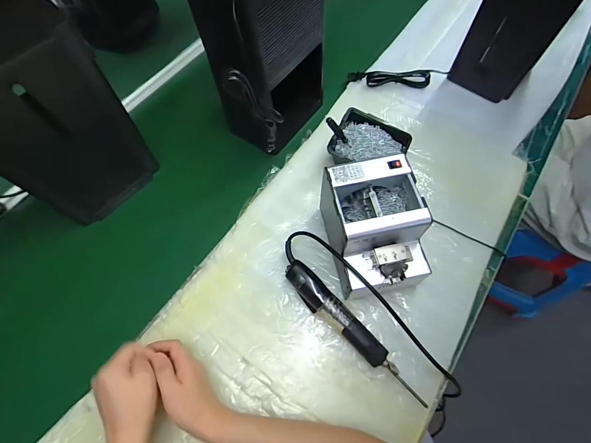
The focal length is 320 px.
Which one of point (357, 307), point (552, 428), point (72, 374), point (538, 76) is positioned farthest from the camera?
point (552, 428)

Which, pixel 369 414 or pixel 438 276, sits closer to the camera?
pixel 369 414

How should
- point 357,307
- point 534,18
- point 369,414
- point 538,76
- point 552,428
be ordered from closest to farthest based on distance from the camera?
point 369,414 → point 357,307 → point 534,18 → point 538,76 → point 552,428

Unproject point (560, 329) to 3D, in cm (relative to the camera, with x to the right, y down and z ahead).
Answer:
(91.7, 37.2, 109.4)

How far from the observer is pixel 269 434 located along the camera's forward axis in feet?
1.350

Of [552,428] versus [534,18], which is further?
[552,428]

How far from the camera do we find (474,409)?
1457 millimetres

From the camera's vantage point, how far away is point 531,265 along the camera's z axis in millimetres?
975

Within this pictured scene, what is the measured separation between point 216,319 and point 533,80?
909mm

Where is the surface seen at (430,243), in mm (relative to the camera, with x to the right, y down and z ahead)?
(240, 39, 563)

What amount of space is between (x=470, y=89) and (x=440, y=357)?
0.609 m

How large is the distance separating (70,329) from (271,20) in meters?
0.728

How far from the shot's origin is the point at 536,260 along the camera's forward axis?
3.109ft

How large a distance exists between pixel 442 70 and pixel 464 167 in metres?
0.259

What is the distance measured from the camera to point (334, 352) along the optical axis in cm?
49.8

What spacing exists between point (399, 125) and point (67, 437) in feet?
2.648

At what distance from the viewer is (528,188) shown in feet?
2.032

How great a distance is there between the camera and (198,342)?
20.06 inches

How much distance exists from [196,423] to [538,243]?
0.956 m

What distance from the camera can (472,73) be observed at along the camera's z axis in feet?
2.354

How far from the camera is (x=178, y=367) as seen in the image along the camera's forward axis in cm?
43.0

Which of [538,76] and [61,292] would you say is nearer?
[61,292]

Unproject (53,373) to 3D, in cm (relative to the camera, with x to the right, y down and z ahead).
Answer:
(-50.2, 31.5, 65.8)
